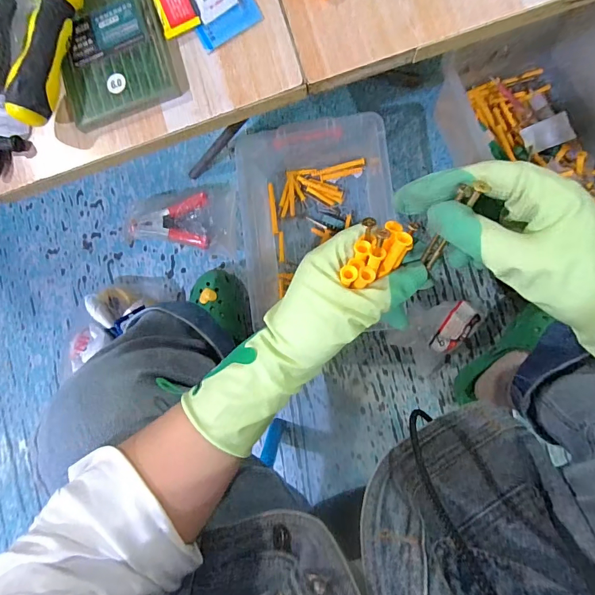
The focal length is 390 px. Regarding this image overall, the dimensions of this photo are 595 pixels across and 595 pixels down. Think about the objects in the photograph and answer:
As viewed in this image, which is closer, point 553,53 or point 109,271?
point 553,53

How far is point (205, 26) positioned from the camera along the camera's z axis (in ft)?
0.934

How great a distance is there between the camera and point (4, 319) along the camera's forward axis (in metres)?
0.823

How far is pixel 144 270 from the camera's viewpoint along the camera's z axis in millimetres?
792

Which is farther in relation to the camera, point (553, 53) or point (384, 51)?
point (553, 53)

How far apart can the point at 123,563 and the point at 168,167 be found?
2.344 ft

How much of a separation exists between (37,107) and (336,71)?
218 mm

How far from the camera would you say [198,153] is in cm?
77.0

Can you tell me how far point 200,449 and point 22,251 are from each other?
0.794m

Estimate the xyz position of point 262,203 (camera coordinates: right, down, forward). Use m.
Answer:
(-0.069, -0.179, 0.737)

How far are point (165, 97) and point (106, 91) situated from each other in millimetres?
46

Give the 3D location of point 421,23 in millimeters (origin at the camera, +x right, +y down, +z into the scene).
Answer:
(87, -194, 277)

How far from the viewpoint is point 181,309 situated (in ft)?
1.833

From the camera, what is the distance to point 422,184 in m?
0.241

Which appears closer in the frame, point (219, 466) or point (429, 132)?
point (219, 466)

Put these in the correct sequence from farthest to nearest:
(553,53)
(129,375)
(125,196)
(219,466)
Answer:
1. (125,196)
2. (553,53)
3. (129,375)
4. (219,466)

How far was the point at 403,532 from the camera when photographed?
0.229m

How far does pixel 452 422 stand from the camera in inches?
14.53

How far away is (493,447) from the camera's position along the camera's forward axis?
356 millimetres

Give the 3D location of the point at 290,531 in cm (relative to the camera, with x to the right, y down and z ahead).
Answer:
(-0.6, 16.9, 29.2)

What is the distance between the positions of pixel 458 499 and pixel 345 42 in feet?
1.178

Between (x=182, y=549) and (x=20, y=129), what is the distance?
333mm

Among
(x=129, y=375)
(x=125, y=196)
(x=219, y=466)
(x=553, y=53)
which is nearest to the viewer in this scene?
(x=219, y=466)
